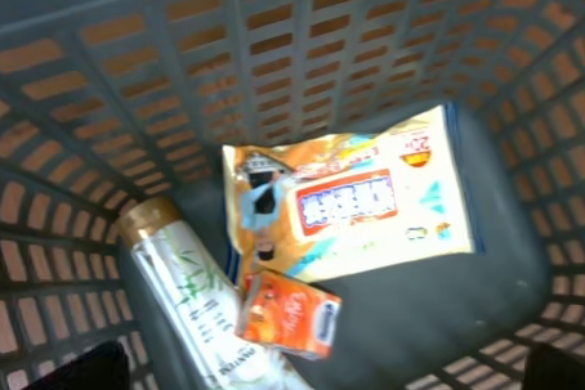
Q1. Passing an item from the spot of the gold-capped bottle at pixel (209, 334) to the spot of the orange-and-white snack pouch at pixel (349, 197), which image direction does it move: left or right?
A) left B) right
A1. B

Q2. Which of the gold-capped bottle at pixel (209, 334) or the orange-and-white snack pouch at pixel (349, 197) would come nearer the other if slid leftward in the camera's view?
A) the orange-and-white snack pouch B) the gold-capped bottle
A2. A

